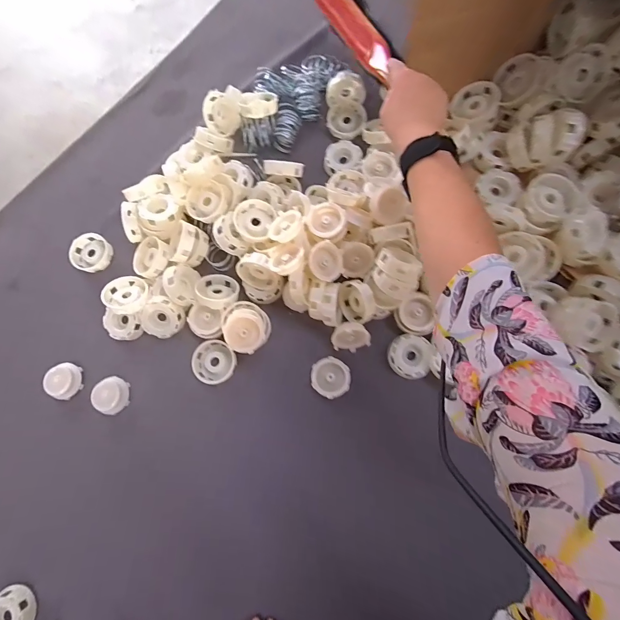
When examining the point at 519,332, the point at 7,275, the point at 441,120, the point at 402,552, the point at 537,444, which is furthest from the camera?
the point at 7,275

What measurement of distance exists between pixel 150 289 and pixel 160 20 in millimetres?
1526

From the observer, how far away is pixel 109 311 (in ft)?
1.591

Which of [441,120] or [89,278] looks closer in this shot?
[441,120]

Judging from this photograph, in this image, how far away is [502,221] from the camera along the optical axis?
1.339ft

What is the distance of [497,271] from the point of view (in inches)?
9.61

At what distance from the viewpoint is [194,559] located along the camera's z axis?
1.652 feet

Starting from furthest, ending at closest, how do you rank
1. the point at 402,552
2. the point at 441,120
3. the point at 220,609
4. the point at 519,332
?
the point at 220,609
the point at 402,552
the point at 441,120
the point at 519,332

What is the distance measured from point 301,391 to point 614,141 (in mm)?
528

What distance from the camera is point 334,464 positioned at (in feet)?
1.674

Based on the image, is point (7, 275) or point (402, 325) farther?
point (7, 275)

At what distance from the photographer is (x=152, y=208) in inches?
19.23

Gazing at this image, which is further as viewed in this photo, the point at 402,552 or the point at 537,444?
the point at 402,552

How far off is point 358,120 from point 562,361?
47.4 centimetres

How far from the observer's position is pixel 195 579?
1.619 feet

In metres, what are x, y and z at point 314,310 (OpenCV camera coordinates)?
(0.006, 0.001, 0.441)

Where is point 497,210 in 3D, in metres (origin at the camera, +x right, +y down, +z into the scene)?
(0.234, -0.124, 0.404)

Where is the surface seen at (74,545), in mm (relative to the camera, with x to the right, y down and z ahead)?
(-334, 334, 461)

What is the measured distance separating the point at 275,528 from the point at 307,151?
60.8cm

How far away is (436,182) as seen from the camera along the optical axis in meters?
0.308

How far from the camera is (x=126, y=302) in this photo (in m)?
0.472

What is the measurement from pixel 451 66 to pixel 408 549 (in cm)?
63.0

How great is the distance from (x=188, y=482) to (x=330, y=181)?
53.3cm
